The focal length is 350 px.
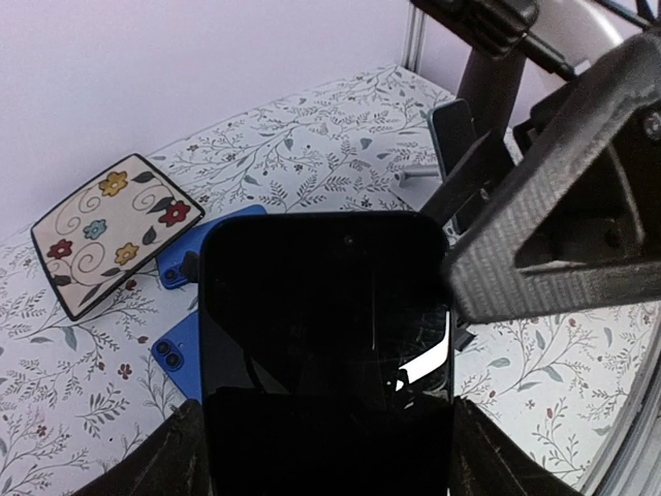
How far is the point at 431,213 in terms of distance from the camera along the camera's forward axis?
14.4 centimetres

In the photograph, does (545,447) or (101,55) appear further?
(101,55)

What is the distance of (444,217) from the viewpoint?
0.144 m

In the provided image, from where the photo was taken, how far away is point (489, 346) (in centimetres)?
32.8

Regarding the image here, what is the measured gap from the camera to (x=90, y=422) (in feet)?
0.872

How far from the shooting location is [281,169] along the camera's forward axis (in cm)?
48.6

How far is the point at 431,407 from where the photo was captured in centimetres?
8.5

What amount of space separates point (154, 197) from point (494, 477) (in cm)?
47.8

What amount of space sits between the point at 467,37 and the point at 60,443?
1.494 ft

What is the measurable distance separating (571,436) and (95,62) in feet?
2.367

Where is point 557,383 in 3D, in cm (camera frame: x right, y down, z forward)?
(24.2, 14.8, 29.7)

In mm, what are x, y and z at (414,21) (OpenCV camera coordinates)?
(191, -484, 650)

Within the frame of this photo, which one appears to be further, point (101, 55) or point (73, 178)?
point (73, 178)

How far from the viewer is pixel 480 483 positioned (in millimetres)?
70

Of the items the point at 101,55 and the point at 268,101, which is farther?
the point at 268,101

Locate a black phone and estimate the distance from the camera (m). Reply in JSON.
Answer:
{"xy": [325, 310], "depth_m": 0.090}

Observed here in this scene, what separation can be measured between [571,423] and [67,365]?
0.539 meters

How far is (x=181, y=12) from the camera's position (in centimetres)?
39.7

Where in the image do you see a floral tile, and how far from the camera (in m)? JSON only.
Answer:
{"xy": [103, 227], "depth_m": 0.406}
